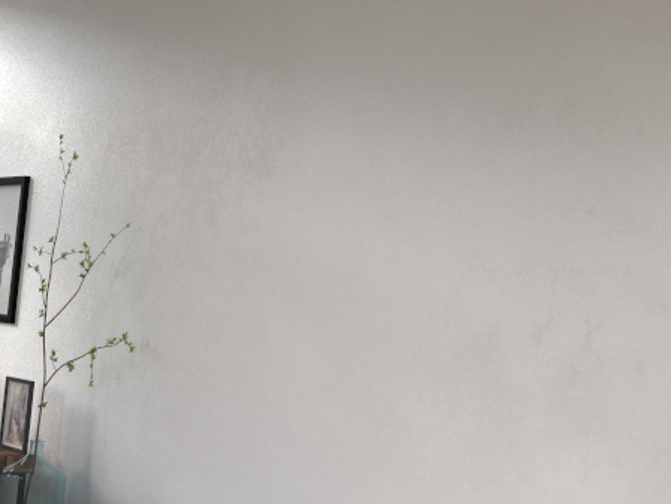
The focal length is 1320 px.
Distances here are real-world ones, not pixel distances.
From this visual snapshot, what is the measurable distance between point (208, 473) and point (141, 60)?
6.90 feet

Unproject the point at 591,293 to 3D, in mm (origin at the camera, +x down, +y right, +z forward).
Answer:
(134, 806, 4198)

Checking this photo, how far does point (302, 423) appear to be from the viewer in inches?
206

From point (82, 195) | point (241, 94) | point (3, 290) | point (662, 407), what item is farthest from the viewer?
point (3, 290)

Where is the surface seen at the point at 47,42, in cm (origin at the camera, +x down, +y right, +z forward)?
(-114, -158, 731)

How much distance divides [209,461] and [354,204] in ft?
4.45

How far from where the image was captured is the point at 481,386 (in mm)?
4504

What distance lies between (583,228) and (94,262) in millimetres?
3106

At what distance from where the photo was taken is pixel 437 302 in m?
4.72

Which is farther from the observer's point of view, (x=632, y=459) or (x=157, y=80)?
(x=157, y=80)

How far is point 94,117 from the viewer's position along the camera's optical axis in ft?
22.3

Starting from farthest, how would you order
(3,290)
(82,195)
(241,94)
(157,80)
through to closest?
1. (3,290)
2. (82,195)
3. (157,80)
4. (241,94)

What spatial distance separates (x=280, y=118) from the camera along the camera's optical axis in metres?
5.58

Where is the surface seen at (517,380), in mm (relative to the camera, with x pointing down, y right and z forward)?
(427, 604, 4387)

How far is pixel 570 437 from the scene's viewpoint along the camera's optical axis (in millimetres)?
4187

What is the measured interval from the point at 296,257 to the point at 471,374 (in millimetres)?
1110

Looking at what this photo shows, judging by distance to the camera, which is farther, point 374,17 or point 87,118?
point 87,118

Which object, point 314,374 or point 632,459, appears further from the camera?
point 314,374

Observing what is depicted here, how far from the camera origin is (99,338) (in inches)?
256

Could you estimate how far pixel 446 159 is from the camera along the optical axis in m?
4.78

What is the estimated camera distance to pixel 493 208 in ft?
15.0

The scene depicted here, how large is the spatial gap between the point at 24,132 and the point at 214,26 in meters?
1.83

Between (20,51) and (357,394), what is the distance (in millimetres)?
3593
